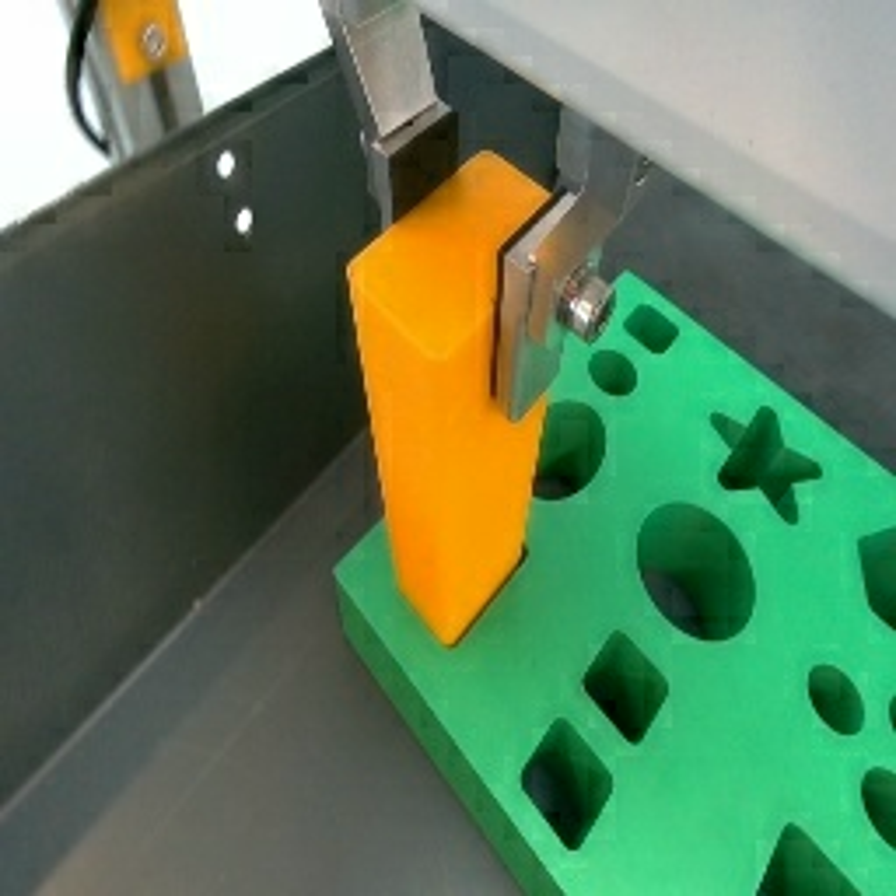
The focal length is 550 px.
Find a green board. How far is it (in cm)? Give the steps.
Location: (687, 673)
Opposite edges: (497, 846), (876, 467)
Size in pixels = √((876 - 497)² + (846 - 467)²) = 536 px
Actual size ≈ 24.0 cm
Depth = focal length · actual size / size in pixels = 550 · 24.0 / 536 = 24.6 cm
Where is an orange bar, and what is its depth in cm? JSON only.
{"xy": [456, 474], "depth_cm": 15.0}
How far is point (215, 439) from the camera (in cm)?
27.2
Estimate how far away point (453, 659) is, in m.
0.23
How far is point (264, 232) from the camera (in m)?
0.26
